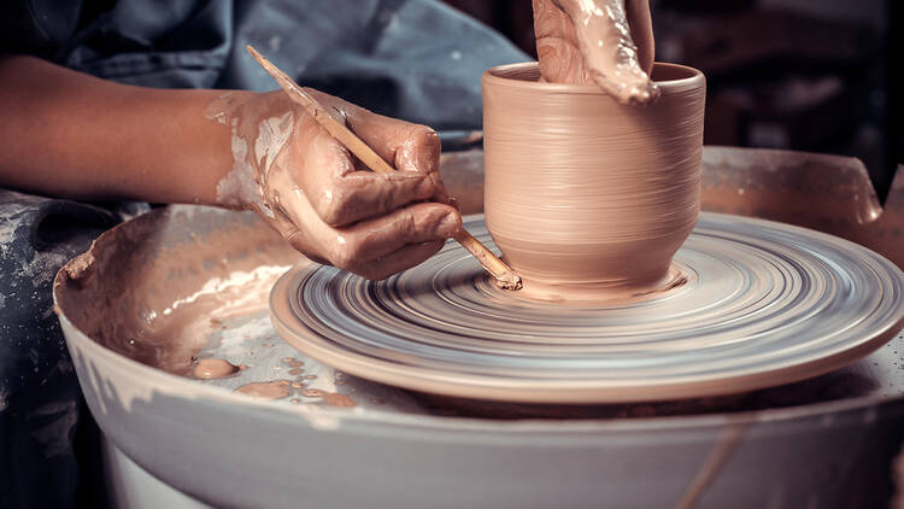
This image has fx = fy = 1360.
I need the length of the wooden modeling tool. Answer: 170 mm
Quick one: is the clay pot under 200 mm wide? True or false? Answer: true
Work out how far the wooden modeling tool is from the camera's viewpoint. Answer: 637 mm
